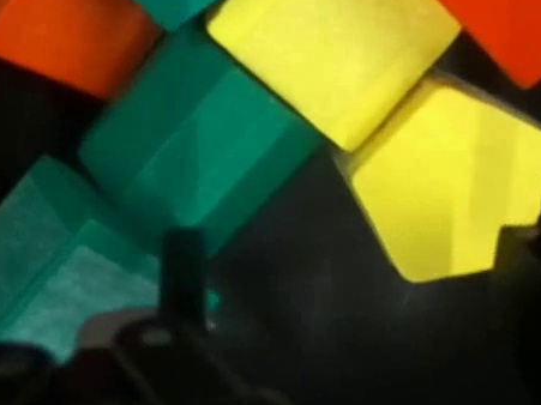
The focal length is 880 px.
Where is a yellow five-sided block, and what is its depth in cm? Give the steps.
Location: (460, 174)
Endpoints: (383, 248), (518, 113)
Span in pixels = √((518 - 383)² + (248 - 113)²) = 191 px
Actual span ≈ 3.8 cm
Distance from the camera = focal length · actual span / span in pixels = 880 · 3.8 / 191 = 17.5 cm
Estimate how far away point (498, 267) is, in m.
0.17
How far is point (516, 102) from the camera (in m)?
0.20
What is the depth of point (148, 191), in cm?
18.6
